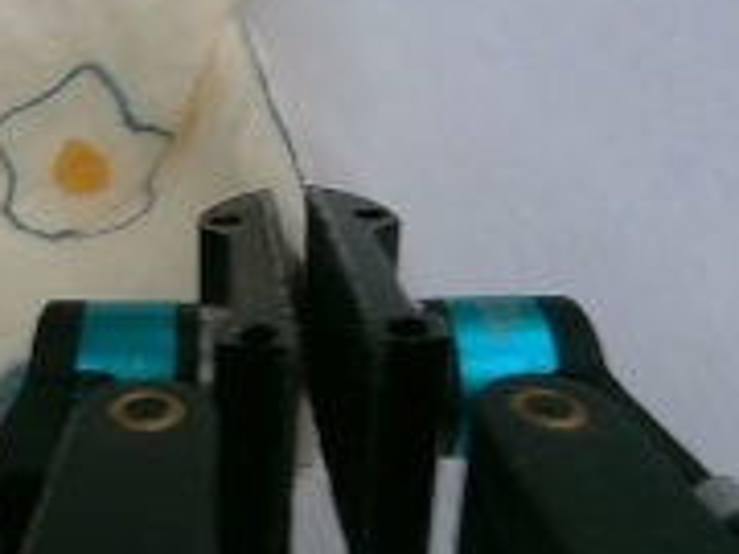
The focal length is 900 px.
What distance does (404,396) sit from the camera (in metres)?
0.076

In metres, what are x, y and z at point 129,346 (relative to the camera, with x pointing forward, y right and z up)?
(0.078, -0.021, -0.006)

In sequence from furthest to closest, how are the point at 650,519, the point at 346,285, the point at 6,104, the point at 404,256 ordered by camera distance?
the point at 404,256
the point at 6,104
the point at 346,285
the point at 650,519

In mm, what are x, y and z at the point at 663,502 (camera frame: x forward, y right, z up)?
(64, 19, -15)

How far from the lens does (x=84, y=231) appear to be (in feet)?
0.404

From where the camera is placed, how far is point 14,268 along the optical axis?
118mm

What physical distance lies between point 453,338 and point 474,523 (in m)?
0.015

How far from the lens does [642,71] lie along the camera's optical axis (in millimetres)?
167

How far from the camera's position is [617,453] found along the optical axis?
68mm

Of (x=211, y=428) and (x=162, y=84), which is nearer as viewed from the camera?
(x=211, y=428)

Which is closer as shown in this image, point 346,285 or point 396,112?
point 346,285

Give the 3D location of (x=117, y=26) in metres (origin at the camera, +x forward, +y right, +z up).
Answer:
(0.120, -0.035, 0.035)

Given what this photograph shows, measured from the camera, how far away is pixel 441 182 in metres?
0.153

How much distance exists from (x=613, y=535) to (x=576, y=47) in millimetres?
122

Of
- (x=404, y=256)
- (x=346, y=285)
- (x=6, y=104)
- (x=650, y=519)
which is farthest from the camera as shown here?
(x=404, y=256)

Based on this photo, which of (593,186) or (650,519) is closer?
(650,519)

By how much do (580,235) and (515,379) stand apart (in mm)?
80

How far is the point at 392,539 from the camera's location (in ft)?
0.263

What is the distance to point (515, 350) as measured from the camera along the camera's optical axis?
81mm

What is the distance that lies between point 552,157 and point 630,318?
0.096ft

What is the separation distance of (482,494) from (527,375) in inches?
0.43

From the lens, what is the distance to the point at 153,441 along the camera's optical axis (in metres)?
0.064

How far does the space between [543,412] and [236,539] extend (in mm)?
28
